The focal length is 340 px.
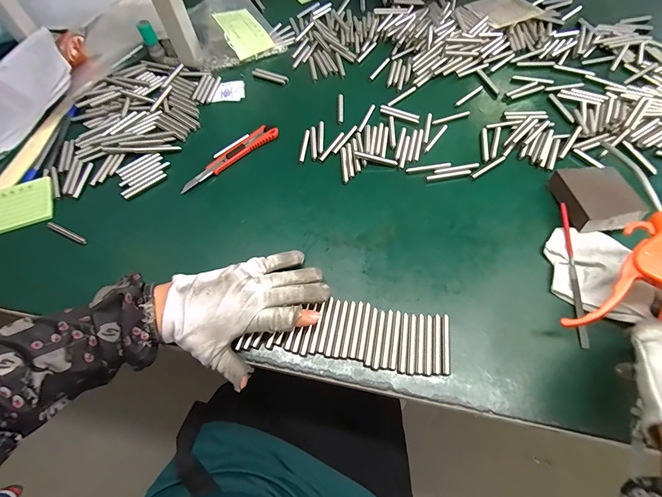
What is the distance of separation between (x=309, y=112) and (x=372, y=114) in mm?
94

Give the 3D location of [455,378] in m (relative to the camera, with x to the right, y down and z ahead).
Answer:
(0.119, 0.125, 0.323)

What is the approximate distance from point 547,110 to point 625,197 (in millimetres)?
187

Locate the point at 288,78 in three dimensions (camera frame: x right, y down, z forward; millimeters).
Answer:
(-68, -275, 544)

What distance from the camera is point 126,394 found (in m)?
0.743

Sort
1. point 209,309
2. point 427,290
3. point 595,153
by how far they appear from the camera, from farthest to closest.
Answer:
point 595,153
point 427,290
point 209,309

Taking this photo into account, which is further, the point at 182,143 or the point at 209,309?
the point at 182,143

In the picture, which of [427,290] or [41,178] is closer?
[427,290]

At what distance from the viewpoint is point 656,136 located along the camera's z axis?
0.456m

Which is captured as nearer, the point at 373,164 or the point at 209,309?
the point at 209,309

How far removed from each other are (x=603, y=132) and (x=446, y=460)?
104.2cm

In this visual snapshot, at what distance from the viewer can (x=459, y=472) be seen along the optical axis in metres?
1.057

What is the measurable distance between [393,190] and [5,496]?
0.449 metres

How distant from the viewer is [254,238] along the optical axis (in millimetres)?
423

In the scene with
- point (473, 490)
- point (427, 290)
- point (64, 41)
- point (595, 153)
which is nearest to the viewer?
point (427, 290)

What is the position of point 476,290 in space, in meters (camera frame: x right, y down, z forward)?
(0.159, 0.046, 0.367)

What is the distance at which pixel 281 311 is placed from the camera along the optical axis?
1.071ft

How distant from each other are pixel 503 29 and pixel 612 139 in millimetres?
273

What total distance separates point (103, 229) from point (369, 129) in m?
0.384

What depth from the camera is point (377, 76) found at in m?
0.541

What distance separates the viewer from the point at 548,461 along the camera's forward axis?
925 millimetres

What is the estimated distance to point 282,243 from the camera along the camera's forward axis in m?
0.404

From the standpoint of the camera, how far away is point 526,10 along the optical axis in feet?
1.978
